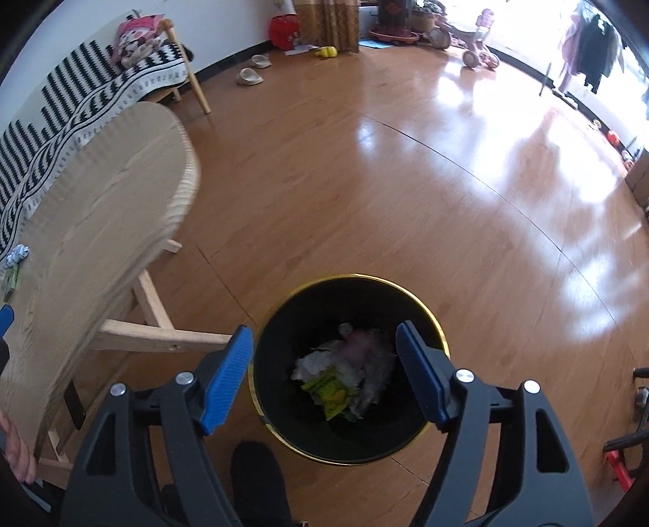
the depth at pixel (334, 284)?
330 millimetres
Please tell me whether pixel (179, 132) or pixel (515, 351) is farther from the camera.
Pixel (515, 351)
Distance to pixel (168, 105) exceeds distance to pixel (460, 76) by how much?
187 millimetres
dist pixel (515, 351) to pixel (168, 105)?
2312 millimetres
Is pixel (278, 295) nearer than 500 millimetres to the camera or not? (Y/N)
N
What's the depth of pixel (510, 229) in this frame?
613 millimetres
